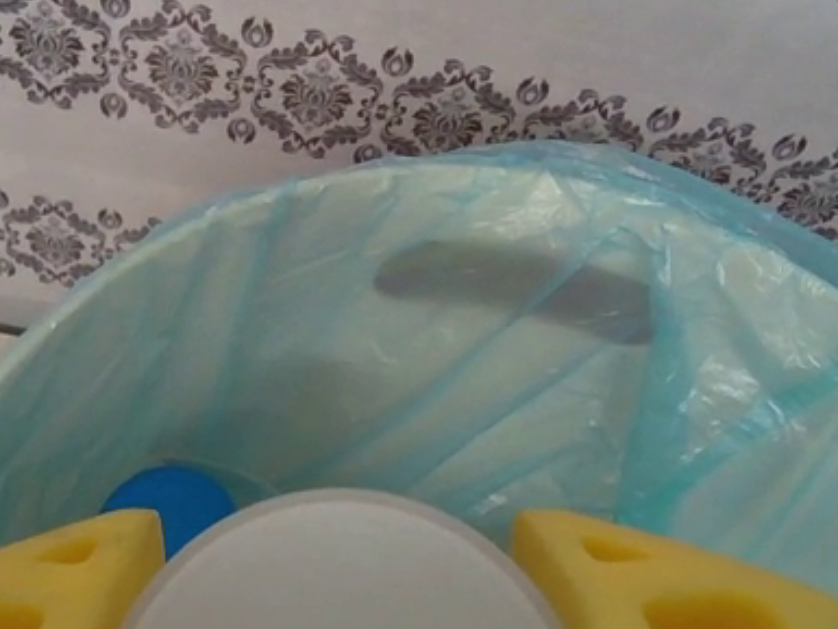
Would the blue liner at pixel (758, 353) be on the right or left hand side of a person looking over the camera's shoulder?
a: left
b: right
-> b
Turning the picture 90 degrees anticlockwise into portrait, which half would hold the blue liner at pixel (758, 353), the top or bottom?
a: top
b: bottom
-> a
